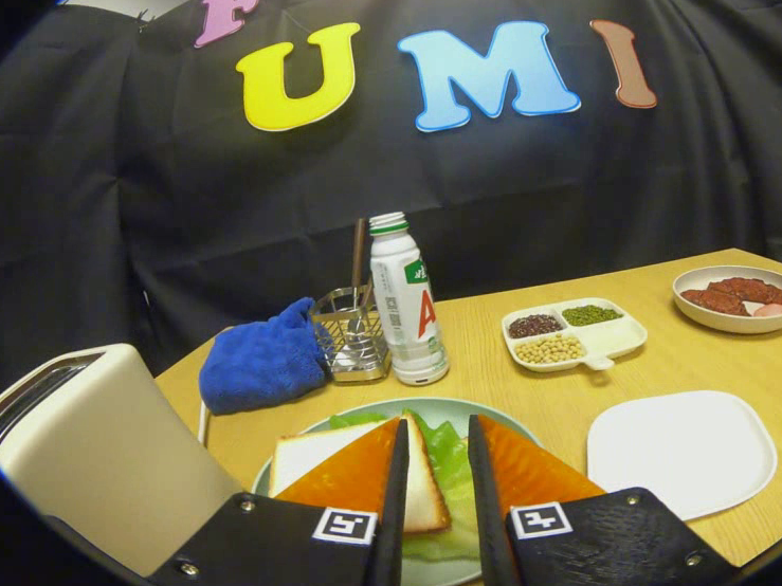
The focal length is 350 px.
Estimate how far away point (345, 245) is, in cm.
69.1
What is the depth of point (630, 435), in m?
0.205
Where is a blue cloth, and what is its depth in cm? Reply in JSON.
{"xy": [262, 355], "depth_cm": 37.9}
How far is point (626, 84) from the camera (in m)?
0.565
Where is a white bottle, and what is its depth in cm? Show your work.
Location: (406, 311)
Endpoints: (378, 306), (430, 293)
Size in pixels = sqrt((430 - 378)^2 + (306 - 293)^2) = 54 px
Actual size: about 5.5 cm
Distance = focal length * actual size / size in pixels = 350 * 5.5 / 54 = 35.6 cm
